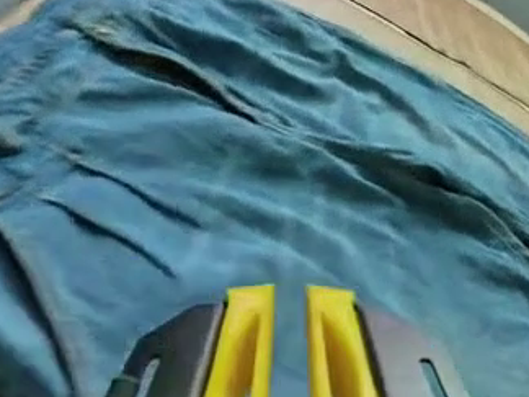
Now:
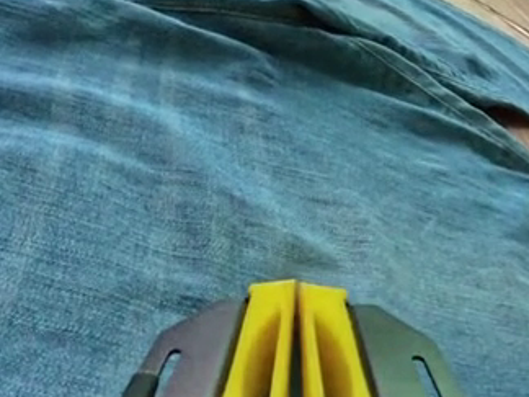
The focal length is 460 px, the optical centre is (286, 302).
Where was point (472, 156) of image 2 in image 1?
[523, 295]
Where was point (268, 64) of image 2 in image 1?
[404, 210]
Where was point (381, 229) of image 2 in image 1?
[455, 337]
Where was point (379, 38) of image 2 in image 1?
[478, 196]
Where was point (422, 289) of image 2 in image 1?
[472, 377]
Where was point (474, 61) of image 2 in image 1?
out of view
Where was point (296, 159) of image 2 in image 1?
[413, 284]
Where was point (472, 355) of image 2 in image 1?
out of view
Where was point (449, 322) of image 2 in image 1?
out of view
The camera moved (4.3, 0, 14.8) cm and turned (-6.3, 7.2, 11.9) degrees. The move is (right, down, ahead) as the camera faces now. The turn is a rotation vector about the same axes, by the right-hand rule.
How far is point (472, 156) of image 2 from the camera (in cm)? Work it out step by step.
Match in image 1: (523, 295)
Lens distortion: too large to triangulate
Depth by eye ~ 30.5 cm
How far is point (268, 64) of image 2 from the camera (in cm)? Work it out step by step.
Match in image 1: (404, 210)
Lens distortion: too large to triangulate
Depth by eye ~ 25.8 cm
